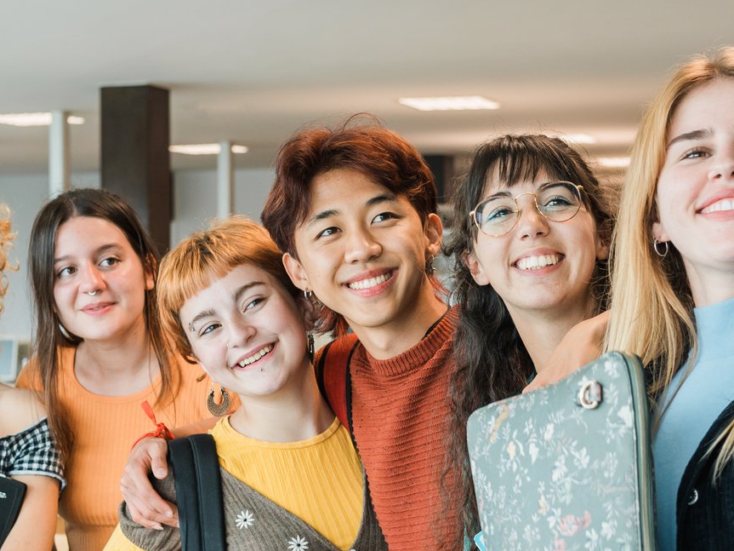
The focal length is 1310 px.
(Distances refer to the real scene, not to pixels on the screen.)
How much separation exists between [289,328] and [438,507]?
41 centimetres

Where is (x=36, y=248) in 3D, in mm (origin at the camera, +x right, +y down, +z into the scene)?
(-639, -53, 2493)

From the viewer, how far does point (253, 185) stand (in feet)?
57.4

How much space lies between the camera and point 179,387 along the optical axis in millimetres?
2449

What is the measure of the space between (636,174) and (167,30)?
6264mm

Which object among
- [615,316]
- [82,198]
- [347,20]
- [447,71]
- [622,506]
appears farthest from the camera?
[447,71]

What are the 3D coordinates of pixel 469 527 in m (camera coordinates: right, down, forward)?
(0.13, 0.31, 1.62)

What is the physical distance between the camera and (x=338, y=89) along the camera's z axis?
9630 millimetres

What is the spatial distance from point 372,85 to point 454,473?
787cm

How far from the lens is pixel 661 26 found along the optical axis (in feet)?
23.8

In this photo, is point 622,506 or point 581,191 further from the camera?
point 581,191

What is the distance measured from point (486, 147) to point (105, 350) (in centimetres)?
98

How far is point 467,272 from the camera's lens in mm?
1828

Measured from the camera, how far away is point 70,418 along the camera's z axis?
7.73 feet

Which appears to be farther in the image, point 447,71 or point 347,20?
point 447,71

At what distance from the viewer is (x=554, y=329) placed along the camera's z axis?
1.76m

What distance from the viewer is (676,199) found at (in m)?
1.22

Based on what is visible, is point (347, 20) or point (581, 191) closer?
point (581, 191)

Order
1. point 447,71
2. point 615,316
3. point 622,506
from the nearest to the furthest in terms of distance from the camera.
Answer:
point 622,506
point 615,316
point 447,71

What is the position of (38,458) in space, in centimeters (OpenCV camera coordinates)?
(-54, 30, 210)

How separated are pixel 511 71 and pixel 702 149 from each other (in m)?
7.70

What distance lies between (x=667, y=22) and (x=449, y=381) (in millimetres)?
5756

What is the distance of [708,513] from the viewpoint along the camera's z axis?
1119mm
